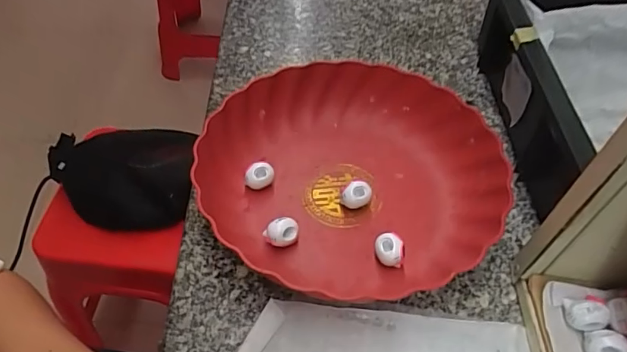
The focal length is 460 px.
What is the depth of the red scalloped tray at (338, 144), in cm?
39.3
